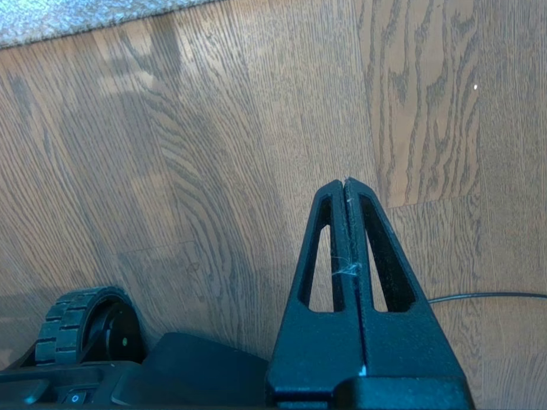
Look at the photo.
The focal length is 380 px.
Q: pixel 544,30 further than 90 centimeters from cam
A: nope
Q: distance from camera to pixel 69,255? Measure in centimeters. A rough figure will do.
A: Maybe 56 centimeters.
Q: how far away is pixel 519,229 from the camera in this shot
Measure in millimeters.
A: Depth: 463 millimeters.
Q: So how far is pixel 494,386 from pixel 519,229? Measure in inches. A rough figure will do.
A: I get 11 inches.
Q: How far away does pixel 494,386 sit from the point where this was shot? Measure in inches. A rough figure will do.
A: Somewhere near 23 inches.
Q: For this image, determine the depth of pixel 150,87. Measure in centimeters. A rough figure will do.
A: Estimated at 45 centimeters.
